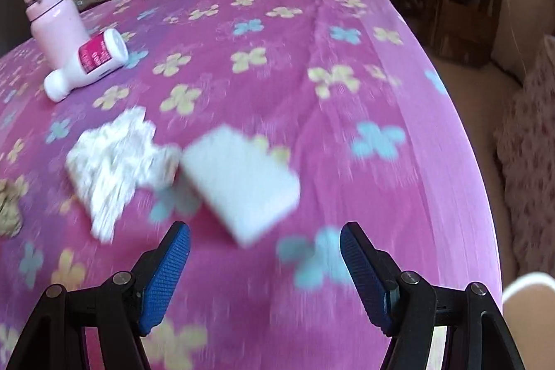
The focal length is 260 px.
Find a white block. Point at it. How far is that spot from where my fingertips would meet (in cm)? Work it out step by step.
Where the fingertips would meet: pixel (263, 230), depth: about 12.9 cm
White block: pixel (242, 183), depth: about 12.4 cm
Forward = object depth - fingertip depth = 12.4 - 12.9 = -0.5 cm
Right of the fingertips: about -1.0 cm
Down from the fingertips: about -2.5 cm
Distance = sqrt(forward^2 + right^2 + down^2) = sqrt((-0.5)^2 + (-1.0)^2 + (-2.5)^2) = 2.7 cm
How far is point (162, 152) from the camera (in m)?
0.161
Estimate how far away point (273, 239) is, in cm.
13.7
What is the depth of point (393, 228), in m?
0.131
